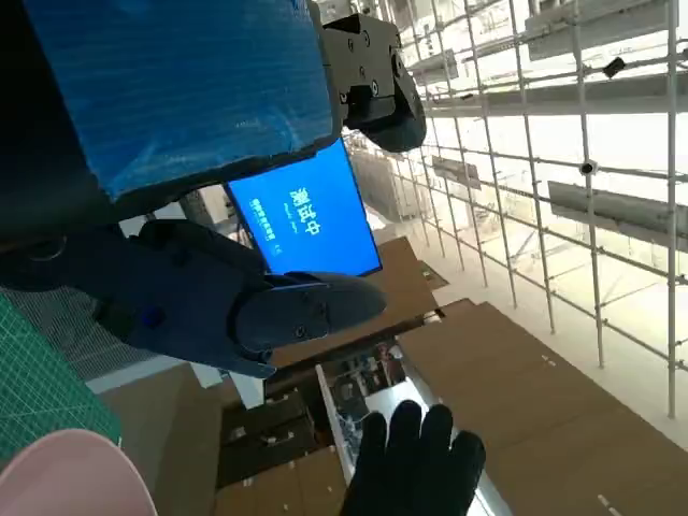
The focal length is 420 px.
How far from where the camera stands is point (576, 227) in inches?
132.10

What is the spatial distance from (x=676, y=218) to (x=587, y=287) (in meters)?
0.964

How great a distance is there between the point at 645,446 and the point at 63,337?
9.000 ft

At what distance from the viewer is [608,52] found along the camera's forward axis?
2552 millimetres

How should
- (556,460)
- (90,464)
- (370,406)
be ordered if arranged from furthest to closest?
(370,406) → (556,460) → (90,464)

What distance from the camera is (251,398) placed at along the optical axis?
48.62 inches

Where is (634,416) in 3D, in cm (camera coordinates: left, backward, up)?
(-167.6, -239.5, -89.4)

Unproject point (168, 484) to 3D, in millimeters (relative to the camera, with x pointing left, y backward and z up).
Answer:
(865, -2070, -1108)

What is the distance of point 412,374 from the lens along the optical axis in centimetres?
328.6

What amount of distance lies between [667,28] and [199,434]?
3531 mm

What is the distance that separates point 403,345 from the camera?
341.4 cm

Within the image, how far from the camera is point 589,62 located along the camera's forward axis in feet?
8.844

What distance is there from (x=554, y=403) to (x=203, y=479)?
2.195 m

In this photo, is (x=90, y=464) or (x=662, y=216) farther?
(x=662, y=216)

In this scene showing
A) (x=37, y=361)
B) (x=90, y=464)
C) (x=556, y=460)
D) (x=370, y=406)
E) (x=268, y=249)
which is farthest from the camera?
(x=370, y=406)

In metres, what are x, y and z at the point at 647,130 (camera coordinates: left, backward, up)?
(-1.857, -2.541, 0.793)

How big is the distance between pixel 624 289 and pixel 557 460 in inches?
58.82

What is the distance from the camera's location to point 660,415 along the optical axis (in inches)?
99.28

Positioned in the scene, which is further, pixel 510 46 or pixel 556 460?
pixel 510 46

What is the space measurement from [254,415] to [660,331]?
2930mm

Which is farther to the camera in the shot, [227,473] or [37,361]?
[227,473]

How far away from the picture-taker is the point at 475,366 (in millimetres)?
3050

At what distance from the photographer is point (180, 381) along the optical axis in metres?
2.731
